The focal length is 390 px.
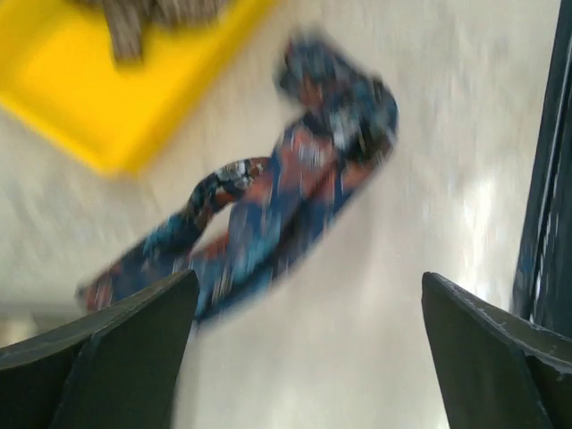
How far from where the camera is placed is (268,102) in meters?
0.44

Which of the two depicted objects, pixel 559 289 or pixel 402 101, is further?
pixel 402 101

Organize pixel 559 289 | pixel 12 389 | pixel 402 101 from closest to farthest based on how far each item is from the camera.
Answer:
1. pixel 12 389
2. pixel 559 289
3. pixel 402 101

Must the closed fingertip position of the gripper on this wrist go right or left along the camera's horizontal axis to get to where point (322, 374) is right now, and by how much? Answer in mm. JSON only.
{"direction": "right", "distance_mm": 27}

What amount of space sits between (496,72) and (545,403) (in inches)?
18.15

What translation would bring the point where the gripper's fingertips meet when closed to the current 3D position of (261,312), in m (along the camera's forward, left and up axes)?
(0.242, 0.032, -0.073)

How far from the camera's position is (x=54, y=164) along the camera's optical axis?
451 mm

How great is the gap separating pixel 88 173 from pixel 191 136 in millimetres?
119

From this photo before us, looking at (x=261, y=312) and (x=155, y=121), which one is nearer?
(x=261, y=312)

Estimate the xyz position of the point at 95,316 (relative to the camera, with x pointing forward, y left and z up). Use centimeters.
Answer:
(10.4, 4.9, -2.6)

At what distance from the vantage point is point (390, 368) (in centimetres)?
36.5

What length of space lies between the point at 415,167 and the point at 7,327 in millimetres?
442

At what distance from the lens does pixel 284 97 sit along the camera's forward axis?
17.45 inches

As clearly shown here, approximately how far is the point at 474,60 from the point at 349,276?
11.55 inches

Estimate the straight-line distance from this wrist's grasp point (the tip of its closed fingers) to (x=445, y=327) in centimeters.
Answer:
5.4

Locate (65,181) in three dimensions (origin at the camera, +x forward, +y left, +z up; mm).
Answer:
(444, 238, 35)

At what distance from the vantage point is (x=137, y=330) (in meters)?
0.10

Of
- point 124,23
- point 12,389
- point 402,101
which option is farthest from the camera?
point 124,23

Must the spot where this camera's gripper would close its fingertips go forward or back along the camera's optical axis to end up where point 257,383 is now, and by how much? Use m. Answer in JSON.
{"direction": "forward", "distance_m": 0.227}

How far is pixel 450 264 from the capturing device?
1.251 feet

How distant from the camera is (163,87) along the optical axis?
17.99 inches

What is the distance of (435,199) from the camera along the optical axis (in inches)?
15.68

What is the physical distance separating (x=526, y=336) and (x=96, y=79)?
504 millimetres

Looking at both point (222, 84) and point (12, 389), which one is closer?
point (12, 389)

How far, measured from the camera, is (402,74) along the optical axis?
0.44 metres

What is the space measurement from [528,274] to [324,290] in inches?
8.24

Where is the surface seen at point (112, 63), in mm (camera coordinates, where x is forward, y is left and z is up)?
(468, 200, 174)
